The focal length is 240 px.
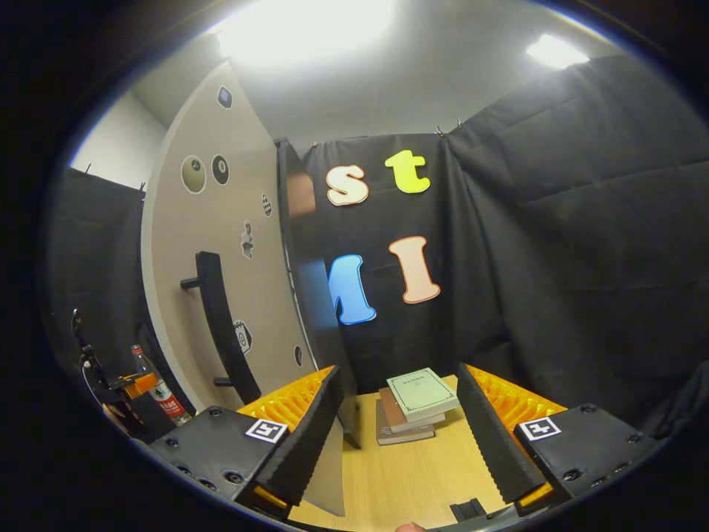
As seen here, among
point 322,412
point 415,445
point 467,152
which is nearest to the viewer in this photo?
point 322,412

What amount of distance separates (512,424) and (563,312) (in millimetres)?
768

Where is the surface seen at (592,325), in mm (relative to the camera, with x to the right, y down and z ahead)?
(712, 209, 418)

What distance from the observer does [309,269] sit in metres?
0.563

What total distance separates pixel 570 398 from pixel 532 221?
76.6cm

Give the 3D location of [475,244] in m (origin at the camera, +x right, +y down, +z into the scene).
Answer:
(0.502, -0.103, 0.889)

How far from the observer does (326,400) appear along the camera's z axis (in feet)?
0.375

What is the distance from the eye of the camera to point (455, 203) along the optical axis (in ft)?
3.121

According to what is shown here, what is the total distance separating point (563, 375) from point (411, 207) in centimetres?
99.5

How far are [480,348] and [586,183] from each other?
0.846 meters

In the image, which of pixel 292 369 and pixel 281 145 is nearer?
pixel 292 369

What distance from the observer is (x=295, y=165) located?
1.811 feet

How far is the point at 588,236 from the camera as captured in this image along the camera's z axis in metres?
0.431

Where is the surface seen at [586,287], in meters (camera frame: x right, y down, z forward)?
(0.687, 0.072, 0.448)

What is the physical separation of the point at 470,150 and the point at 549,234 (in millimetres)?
579

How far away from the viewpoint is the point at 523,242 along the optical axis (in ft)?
2.234

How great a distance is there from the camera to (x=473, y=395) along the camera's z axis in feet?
0.317

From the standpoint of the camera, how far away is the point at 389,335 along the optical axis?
35.59 inches

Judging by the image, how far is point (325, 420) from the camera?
0.102m

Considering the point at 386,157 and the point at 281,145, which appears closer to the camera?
the point at 281,145

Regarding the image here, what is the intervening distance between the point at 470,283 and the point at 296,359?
78.8cm

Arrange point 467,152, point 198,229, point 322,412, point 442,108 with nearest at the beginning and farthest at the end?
point 322,412 → point 198,229 → point 467,152 → point 442,108
